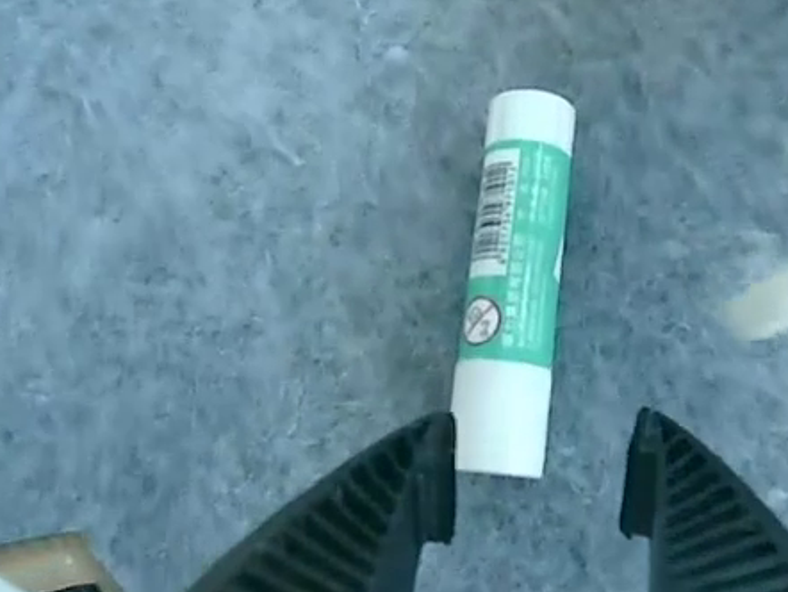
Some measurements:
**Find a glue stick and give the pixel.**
(x=521, y=275)

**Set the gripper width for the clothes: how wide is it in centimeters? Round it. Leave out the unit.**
Clothes not visible.

